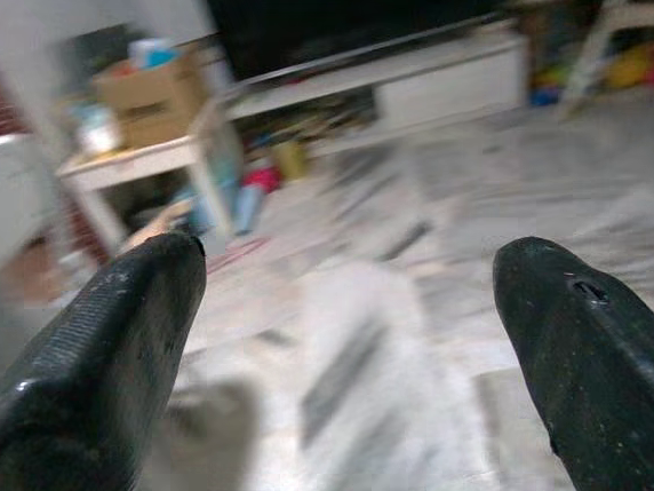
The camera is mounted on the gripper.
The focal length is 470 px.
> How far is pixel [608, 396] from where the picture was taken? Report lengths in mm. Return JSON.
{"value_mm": 66}
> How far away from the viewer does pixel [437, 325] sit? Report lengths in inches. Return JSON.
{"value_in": 43.4}
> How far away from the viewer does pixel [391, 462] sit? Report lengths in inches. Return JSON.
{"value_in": 34.5}
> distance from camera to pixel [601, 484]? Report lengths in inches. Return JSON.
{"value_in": 2.8}
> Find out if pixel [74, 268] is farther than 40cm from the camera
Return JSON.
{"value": true}
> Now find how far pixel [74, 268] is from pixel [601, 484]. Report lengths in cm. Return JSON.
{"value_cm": 88.2}
